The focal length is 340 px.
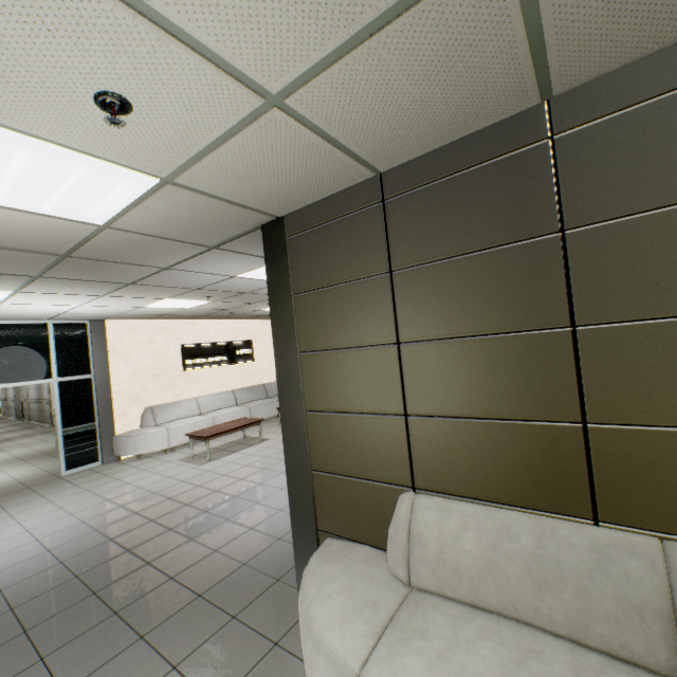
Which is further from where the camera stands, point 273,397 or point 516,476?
point 273,397

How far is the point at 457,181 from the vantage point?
2.06m

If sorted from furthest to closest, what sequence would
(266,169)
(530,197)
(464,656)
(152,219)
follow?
(152,219), (266,169), (530,197), (464,656)

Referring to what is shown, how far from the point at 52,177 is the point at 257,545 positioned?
3.81 m

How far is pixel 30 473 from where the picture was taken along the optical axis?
24.8 ft

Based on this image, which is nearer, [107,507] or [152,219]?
[152,219]

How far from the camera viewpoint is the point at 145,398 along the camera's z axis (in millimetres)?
8508

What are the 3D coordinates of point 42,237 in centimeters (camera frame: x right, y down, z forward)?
(-247, -85, 283)

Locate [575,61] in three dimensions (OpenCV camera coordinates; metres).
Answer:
(1.06, -1.24, 1.51)

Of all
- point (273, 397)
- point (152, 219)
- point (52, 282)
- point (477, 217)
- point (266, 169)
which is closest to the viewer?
point (477, 217)

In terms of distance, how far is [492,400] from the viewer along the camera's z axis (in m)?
2.00

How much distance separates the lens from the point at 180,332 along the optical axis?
30.8 feet

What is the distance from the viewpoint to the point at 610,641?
1510 millimetres

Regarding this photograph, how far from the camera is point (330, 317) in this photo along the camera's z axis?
269cm

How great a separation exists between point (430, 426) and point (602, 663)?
1261mm

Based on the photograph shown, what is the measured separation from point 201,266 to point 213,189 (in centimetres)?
205

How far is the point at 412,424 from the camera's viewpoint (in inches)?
91.1

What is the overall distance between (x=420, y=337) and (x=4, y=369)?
828 centimetres

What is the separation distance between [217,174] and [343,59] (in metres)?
1.09

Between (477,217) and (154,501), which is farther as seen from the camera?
(154,501)

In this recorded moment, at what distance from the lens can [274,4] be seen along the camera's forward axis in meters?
1.13

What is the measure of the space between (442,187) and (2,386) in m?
8.57

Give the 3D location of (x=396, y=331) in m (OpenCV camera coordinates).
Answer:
(0.40, -0.05, 2.35)
